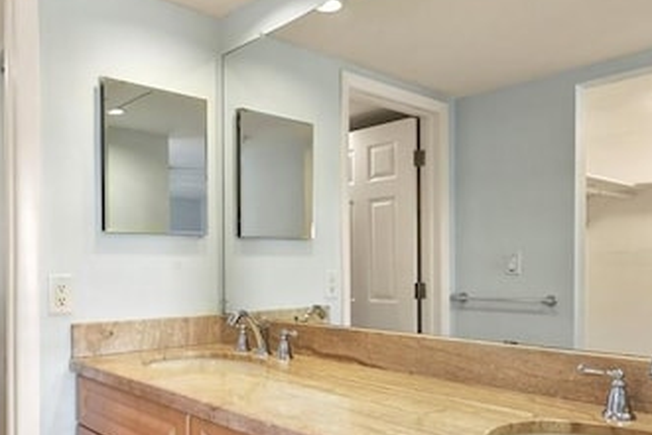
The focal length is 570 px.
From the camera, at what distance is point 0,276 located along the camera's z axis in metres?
2.20

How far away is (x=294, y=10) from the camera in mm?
1922

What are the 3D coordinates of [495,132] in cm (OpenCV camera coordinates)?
(43, -21, 153)

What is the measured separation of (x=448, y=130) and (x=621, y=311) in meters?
0.64

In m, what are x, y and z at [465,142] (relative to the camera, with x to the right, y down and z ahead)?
(0.36, -0.19, 1.58)

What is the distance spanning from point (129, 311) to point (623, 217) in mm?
1431

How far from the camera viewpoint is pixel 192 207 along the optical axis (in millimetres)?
2069

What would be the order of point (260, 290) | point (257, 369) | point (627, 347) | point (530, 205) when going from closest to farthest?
point (627, 347) → point (530, 205) → point (257, 369) → point (260, 290)

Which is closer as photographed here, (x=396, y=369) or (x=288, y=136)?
(x=396, y=369)

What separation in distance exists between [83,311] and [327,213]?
854 millimetres

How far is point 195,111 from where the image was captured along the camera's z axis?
6.93 feet

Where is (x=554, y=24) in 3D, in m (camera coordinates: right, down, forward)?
(0.53, -0.45, 1.45)

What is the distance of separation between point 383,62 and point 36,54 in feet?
3.38

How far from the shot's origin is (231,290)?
6.94 ft

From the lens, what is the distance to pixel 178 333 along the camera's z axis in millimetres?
1951

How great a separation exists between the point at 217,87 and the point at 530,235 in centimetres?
129

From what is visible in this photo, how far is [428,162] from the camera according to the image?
1654 millimetres

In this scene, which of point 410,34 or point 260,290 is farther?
point 260,290

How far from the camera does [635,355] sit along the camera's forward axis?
3.92 ft

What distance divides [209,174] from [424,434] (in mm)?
1423

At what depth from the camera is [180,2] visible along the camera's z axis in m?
2.04

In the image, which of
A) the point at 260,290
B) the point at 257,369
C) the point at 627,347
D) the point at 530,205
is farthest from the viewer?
the point at 260,290

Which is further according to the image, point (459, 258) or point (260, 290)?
point (260, 290)
